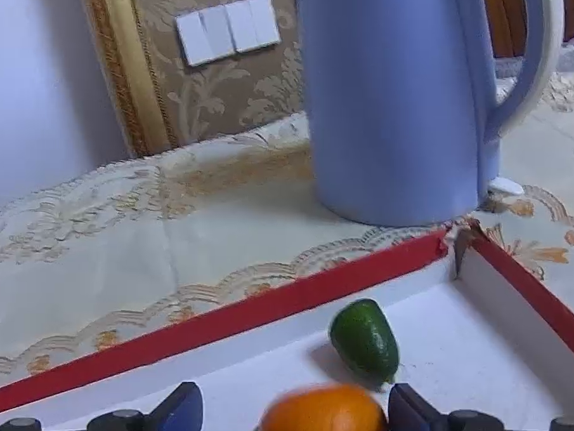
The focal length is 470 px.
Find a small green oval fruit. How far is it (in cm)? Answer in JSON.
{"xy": [365, 342], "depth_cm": 21.9}
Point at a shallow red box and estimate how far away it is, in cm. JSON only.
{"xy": [195, 329], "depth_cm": 24.1}
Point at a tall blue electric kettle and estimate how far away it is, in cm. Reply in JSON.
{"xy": [392, 66], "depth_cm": 27.4}
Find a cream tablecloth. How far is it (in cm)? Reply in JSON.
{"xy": [68, 269], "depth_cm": 37.2}
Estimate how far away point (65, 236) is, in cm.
42.1
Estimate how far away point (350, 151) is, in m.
0.32
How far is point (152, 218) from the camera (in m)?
0.41
